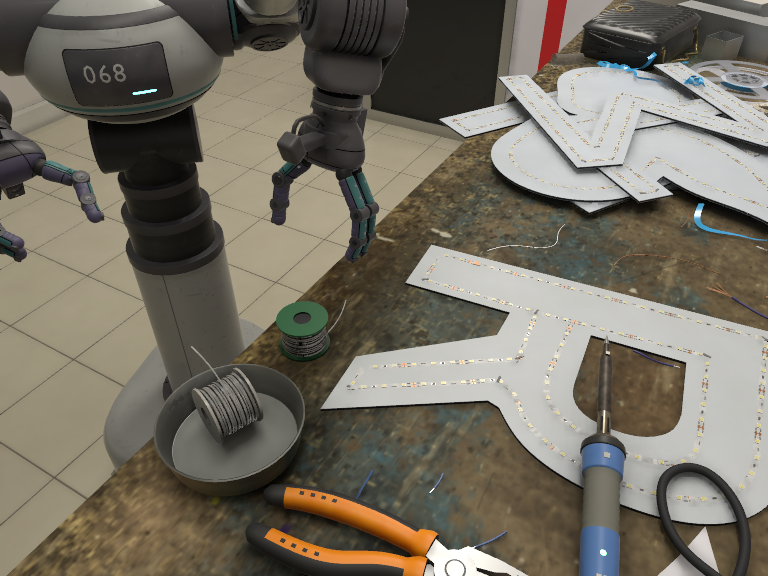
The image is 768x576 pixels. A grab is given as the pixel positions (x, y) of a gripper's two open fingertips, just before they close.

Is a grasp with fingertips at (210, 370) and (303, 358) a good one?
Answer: No

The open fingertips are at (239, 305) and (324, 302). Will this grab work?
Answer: No

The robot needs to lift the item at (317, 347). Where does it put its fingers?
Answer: [[267, 342], [340, 333]]

